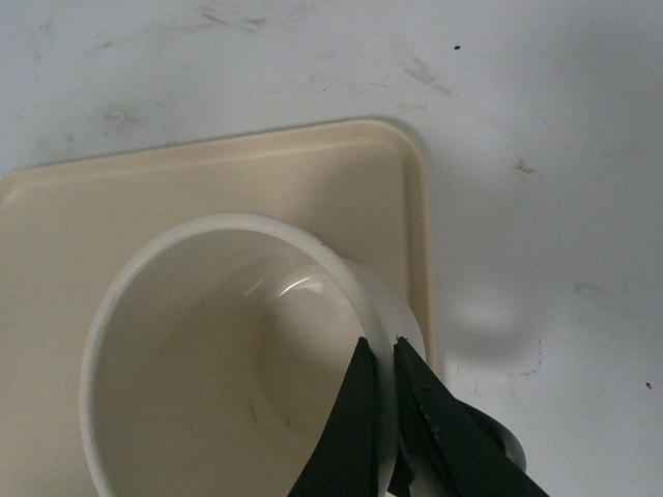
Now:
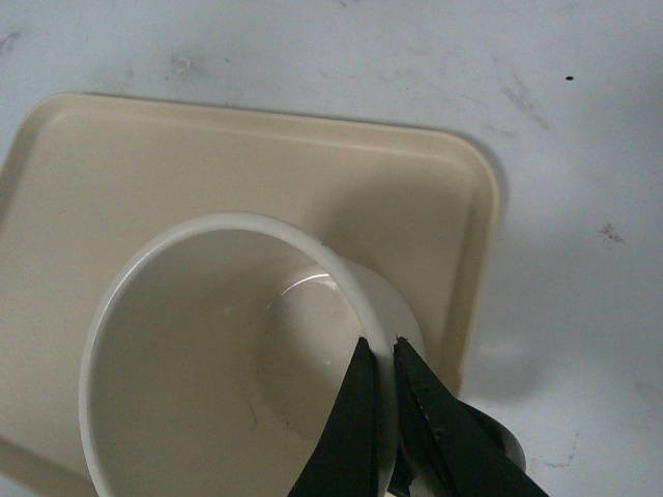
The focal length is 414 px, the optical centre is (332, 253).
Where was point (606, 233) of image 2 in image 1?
[520, 168]
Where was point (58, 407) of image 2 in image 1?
[82, 462]
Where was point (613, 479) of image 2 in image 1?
[577, 370]
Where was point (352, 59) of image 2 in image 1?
[270, 76]
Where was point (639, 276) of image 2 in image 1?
[555, 197]
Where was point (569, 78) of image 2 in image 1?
[456, 47]
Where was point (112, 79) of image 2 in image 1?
[54, 147]
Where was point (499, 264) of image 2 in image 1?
[440, 219]
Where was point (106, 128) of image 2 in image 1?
[60, 194]
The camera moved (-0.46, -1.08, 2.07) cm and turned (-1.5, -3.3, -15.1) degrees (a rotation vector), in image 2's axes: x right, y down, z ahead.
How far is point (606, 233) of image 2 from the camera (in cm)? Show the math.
Same point in image 1: (520, 168)
Lens distortion: small
Corrected for the turn = (520, 168) rotated by (1.5, 3.3, 15.1) degrees = (568, 211)
Disparity in x = 568 - 606 = -38 px
Pixels from centre = 568 - 332 = 236 px
Depth = (focal length · move right - pixels from centre · move ahead) / disparity = (414 · (-0.46) - 236 · 2.07) / (-38) = (-190.44 - 488.52) / (-38) = -678.96 / (-38) = 17.9 cm
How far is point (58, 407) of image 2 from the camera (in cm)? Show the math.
Same point in image 1: (82, 462)
Lens distortion: small
Corrected for the turn = (82, 462) rotated by (1.5, 3.3, 15.1) degrees = (74, 376)
Disparity in y = 376 - 407 = -31 px
Pixels from centre = 376 - 253 = 123 px
Depth = (focal length · move down - pixels from centre · move ahead) / disparity = (414 · (-1.08) - 123 · 2.07) / (-31) = (-447.12 - 254.61) / (-31) = -701.73 / (-31) = 22.6 cm
